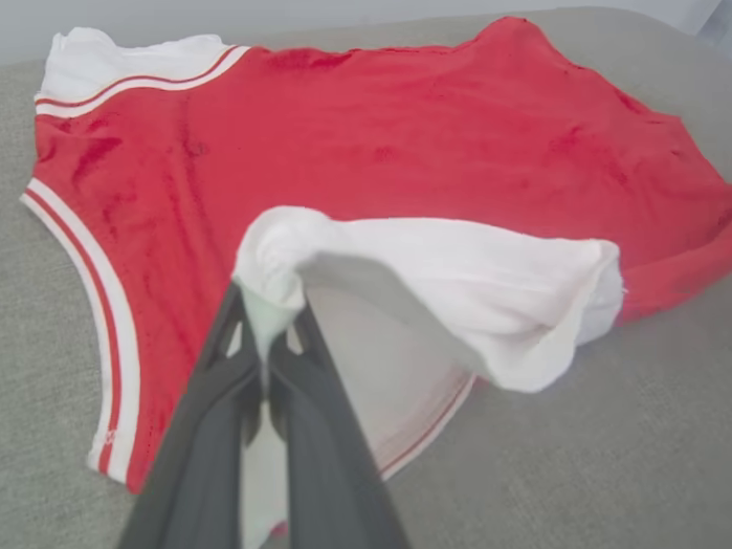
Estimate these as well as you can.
What depth does the camera see the spot at (270,133) at? I need it in millimeters.
320

Relative to the camera, is the spot at (483,119) nearer than the spot at (43,375)?
No.

Please estimate how far the spot at (595,364) lies from the spot at (680,149). I need it in millimeters.
220

Which object has the greater depth, the spot at (555,182) or the spot at (680,149)?
spot at (680,149)

